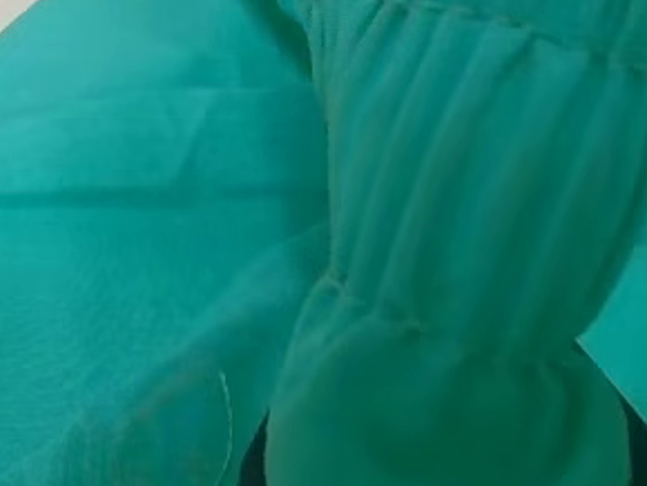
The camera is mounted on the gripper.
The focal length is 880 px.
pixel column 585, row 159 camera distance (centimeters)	6.0
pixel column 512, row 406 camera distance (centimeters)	6.2
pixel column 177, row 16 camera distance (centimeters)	14.4
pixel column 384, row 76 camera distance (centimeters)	6.3
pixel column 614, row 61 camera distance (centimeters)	5.9
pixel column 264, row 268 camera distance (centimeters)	12.6
